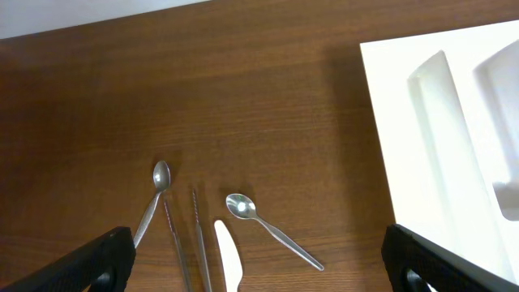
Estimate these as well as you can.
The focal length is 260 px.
the small spoon at x=160, y=170 left/right of gripper - left
lateral correction for the utensil at x=240, y=205 - left
the utensil at x=240, y=205 along-axis distance ahead of gripper - 20 cm
the small spoon at x=160, y=170 forward offset from fingertips along the tool axis - 23 cm
